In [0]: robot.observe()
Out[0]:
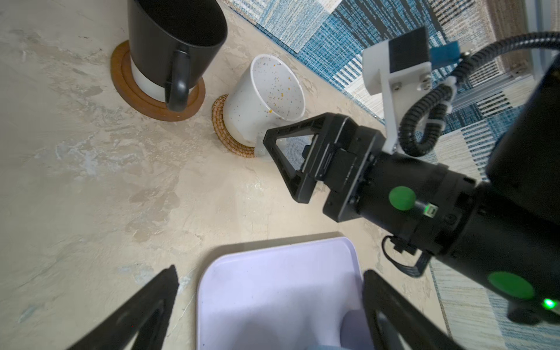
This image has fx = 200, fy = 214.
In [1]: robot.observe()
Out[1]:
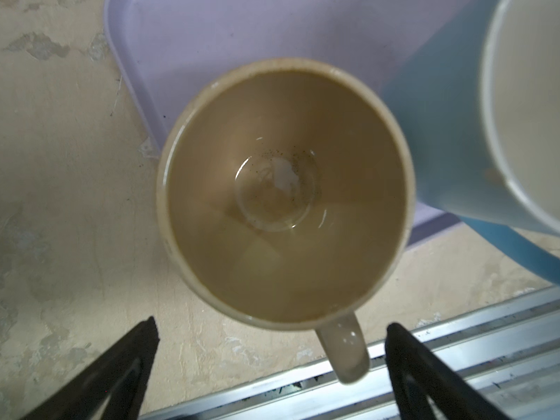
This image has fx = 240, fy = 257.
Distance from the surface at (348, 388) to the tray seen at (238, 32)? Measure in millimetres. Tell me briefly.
It's about 254 millimeters.

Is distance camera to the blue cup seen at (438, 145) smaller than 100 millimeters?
Yes.

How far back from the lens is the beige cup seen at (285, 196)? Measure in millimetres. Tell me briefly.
It's about 148 millimeters away.

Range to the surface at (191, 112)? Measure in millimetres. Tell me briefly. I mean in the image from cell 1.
The camera is 70 millimeters from the surface at (191, 112).

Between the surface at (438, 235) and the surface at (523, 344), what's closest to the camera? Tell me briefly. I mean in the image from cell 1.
The surface at (438, 235), it seems.

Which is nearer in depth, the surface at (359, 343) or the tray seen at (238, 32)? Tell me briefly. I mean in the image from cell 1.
The surface at (359, 343) is the nearer one.

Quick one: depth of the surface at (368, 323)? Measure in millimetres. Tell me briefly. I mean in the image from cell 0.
I'd say 88 millimeters.

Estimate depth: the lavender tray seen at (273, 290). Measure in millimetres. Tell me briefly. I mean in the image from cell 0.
The depth is 265 millimeters.

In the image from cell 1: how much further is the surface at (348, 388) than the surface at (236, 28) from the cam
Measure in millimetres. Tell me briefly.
Approximately 39 millimeters.

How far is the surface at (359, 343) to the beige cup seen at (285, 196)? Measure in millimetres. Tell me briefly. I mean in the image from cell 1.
It's about 85 millimeters.

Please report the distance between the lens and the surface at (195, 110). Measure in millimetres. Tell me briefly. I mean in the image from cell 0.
Close to 276 millimeters.

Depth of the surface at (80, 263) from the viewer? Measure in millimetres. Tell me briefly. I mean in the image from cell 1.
163 millimeters.

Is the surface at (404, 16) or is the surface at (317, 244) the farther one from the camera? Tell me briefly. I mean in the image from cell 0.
The surface at (404, 16) sits farther back.

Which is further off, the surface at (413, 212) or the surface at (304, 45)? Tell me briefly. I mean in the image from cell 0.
The surface at (304, 45) is further.

